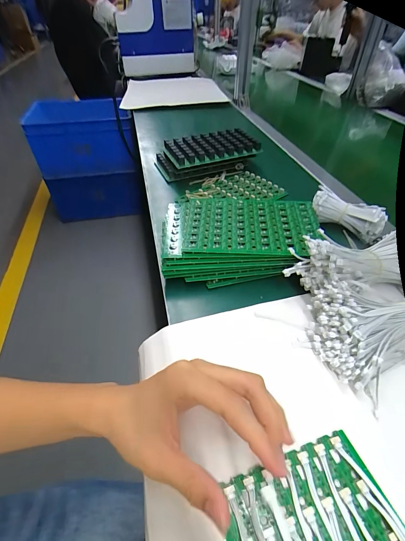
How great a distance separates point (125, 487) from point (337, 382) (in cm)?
30.5

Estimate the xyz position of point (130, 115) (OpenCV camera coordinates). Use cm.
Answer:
(-34.7, -74.5, 135.2)

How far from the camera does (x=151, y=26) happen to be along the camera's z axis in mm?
1106

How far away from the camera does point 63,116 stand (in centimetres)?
134.5

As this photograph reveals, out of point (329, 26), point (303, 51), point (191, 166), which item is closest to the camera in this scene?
point (191, 166)

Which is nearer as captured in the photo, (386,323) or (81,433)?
(81,433)

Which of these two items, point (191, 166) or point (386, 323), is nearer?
point (386, 323)

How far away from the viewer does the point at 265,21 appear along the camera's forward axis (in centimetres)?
140.6

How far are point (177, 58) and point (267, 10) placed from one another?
49.5 centimetres

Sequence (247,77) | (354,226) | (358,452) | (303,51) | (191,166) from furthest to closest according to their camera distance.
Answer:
(303,51), (247,77), (191,166), (354,226), (358,452)

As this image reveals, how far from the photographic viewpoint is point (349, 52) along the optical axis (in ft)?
4.274

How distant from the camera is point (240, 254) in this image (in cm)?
34.8

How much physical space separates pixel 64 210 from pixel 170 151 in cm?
142.4

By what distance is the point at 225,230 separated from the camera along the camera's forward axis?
37.7 centimetres

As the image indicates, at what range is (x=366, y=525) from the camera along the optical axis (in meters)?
0.199

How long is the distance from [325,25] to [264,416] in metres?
2.282

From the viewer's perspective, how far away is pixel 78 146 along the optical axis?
1.445m

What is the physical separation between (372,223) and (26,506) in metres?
0.577

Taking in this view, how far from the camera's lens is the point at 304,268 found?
0.335 meters

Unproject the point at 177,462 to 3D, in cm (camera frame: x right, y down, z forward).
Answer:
(-1.7, 12.5, 18.2)

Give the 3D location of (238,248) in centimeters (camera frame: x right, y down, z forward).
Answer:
(4.5, -2.7, 34.8)

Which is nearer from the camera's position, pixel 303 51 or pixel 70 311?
pixel 303 51

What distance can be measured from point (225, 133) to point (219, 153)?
0.084 metres
